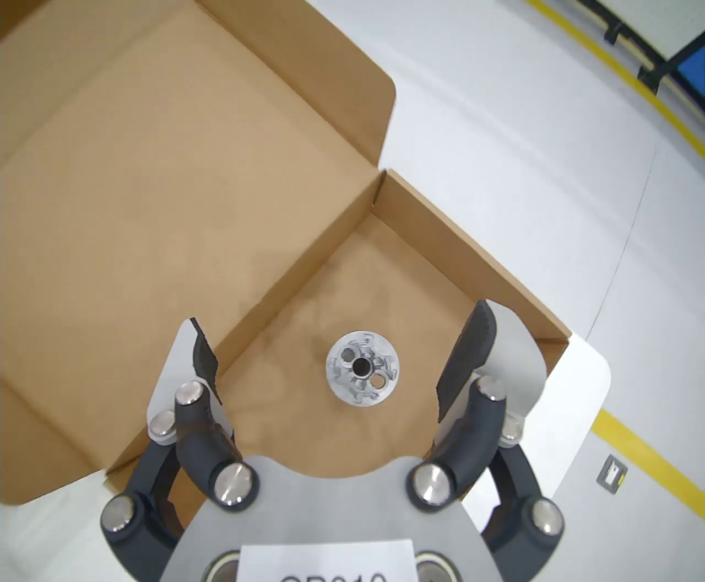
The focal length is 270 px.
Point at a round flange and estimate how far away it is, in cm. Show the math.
Location: (361, 362)
Edge pixels: (362, 330), (362, 406)
Span in pixels = 406 - 330 = 76 px
Physical span ≈ 5.5 cm
Distance = focal length · physical span / span in pixels = 270 · 5.5 / 76 = 19.5 cm
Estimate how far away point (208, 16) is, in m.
0.19
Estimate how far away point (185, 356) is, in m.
0.09
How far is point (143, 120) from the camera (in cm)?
18.3
